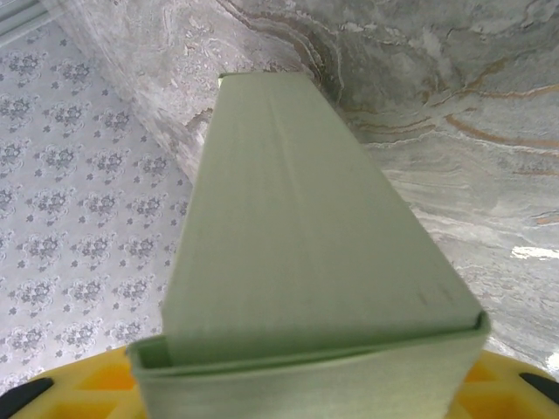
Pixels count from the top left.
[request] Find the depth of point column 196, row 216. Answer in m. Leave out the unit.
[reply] 0.072
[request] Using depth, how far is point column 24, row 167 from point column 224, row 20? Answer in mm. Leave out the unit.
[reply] 632
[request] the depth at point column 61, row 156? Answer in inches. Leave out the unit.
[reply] 25.8
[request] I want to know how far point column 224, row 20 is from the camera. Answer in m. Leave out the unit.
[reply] 0.191
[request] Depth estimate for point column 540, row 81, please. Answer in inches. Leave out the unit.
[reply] 3.6
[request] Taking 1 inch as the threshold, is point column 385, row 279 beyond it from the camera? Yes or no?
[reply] Yes.
